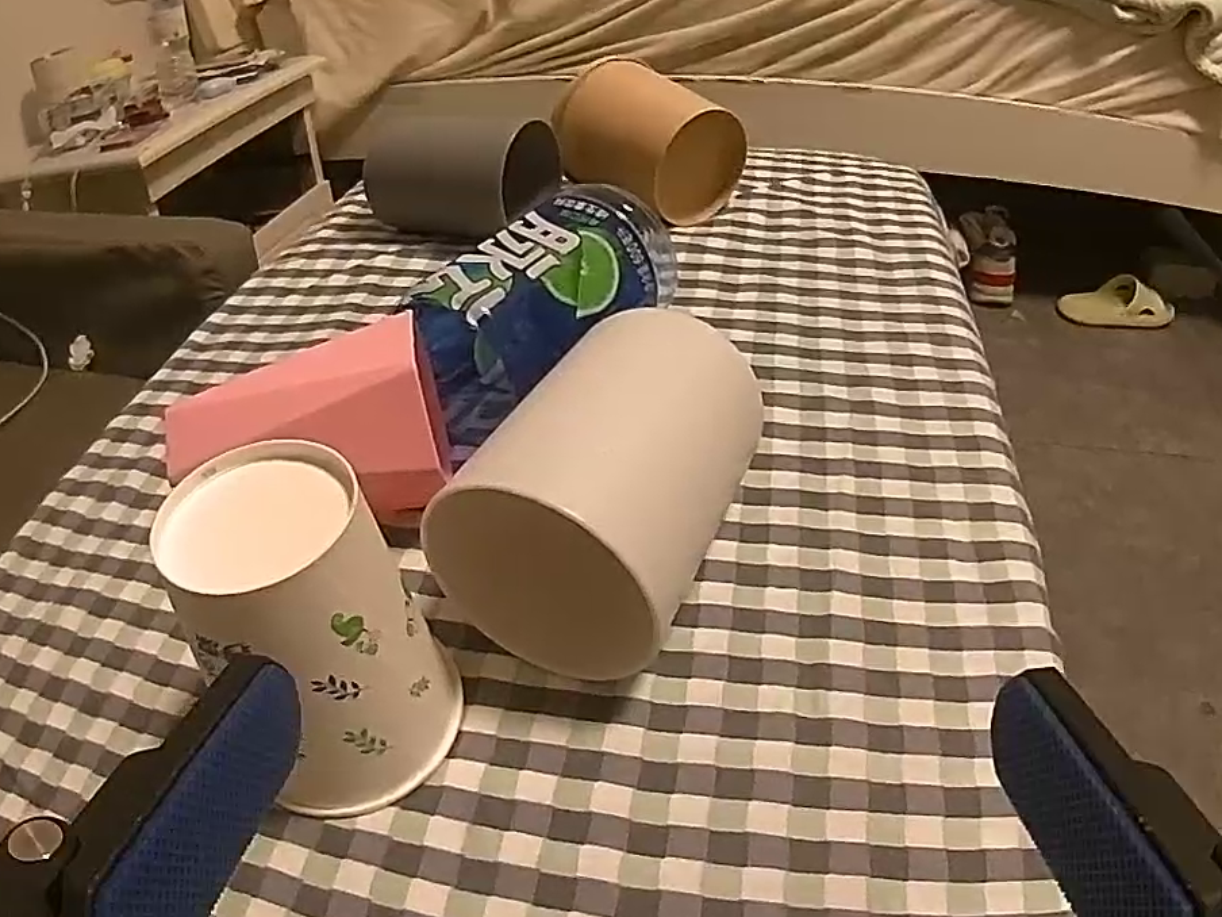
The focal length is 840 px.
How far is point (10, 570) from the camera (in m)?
0.257
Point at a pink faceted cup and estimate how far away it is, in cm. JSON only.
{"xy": [327, 417], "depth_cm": 25.0}
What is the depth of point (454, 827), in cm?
19.0
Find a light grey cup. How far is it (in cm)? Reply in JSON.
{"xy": [598, 491], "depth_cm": 19.7}
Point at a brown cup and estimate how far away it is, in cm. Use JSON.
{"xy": [652, 139], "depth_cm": 42.4}
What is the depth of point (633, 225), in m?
0.326
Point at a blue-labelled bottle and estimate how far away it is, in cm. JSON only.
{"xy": [544, 295], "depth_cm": 29.0}
